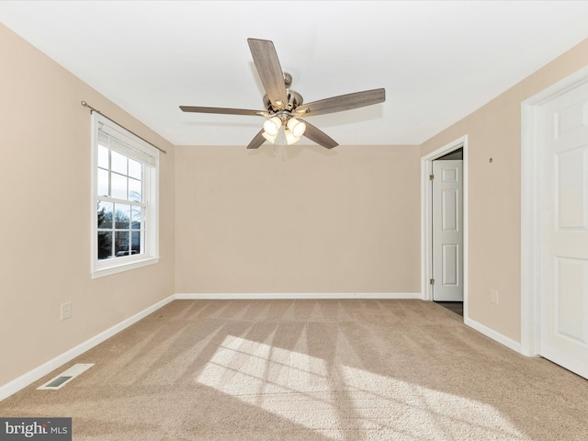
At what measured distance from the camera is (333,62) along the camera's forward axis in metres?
2.11

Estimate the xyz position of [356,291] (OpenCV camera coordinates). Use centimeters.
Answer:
(95, 109, 425)

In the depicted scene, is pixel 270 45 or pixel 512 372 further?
pixel 512 372

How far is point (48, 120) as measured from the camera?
2072 millimetres

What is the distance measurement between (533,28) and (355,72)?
3.70ft

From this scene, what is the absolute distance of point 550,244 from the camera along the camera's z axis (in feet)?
7.39

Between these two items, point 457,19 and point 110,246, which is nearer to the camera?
point 457,19

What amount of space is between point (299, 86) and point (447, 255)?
3.25m

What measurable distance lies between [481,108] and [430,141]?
3.59 ft

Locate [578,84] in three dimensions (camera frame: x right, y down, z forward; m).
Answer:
(2.04, -0.98, 2.00)

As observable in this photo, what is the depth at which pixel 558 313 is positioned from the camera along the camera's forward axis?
2.20 meters

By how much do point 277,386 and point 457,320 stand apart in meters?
2.46

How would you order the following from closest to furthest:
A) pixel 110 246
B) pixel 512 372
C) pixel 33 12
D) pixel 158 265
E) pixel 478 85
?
pixel 33 12 → pixel 512 372 → pixel 478 85 → pixel 110 246 → pixel 158 265

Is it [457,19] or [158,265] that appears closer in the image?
[457,19]

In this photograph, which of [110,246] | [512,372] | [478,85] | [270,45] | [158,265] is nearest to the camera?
[270,45]

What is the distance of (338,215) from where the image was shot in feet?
14.1

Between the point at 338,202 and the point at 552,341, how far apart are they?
2.78m

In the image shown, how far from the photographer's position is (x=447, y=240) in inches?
161

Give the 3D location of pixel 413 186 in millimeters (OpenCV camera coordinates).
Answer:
(1850, -517, 4285)

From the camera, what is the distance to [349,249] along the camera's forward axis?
427cm

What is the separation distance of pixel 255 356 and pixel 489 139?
120 inches

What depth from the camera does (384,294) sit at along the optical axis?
423 centimetres

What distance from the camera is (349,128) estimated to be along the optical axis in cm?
353
